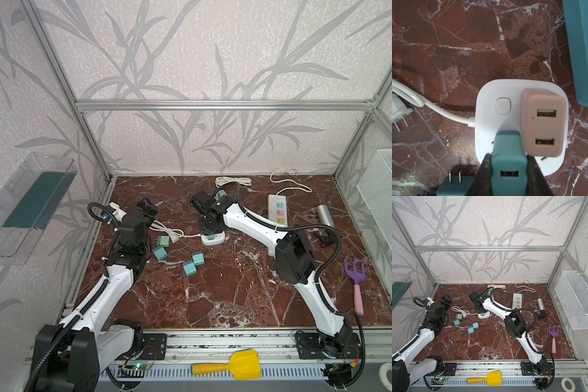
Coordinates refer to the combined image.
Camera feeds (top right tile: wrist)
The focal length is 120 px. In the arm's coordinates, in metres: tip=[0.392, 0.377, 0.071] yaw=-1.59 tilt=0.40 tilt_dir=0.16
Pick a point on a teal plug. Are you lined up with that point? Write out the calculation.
Teal plug: at (508, 160)
Spot straight below the gripper: (506, 159)
Error right in the image ≈ 0.003 m
Error up in the image ≈ 0.010 m
Image right, in the arm's axes = (cos(yaw), sin(yaw)) = (cos(-1.59), sin(-1.59)) = (-0.019, -1.000)
Image up, in the arm's axes = (-sin(yaw), cos(yaw)) = (1.000, -0.019)
Move = error right × image right + error up × image up = 0.003 × (-0.019, -1.000) + 0.010 × (1.000, -0.019) = (0.010, -0.003) m
Goal = tip + move = (0.392, 0.377) + (0.010, -0.003) = (0.402, 0.374) m
Distance to move = √(0.010² + (-0.003)²) = 0.010 m
Lined up (within 0.02 m)? 0.010 < 0.02, so yes
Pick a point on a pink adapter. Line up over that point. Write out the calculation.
Pink adapter: at (544, 123)
Spot straight below the gripper: (506, 159)
Error right in the image ≈ 0.026 m
Error up in the image ≈ 0.031 m
Image right, in the arm's axes = (cos(yaw), sin(yaw)) = (cos(-1.59), sin(-1.59)) = (-0.019, -1.000)
Image up, in the arm's axes = (-sin(yaw), cos(yaw)) = (1.000, -0.019)
Move = error right × image right + error up × image up = 0.026 × (-0.019, -1.000) + 0.031 × (1.000, -0.019) = (0.031, -0.027) m
Goal = tip + move = (0.392, 0.377) + (0.031, -0.027) = (0.423, 0.350) m
Distance to move = √(0.031² + (-0.027)²) = 0.041 m
Lined up before the move (within 0.02 m)? 0.041 ≥ 0.02, so no
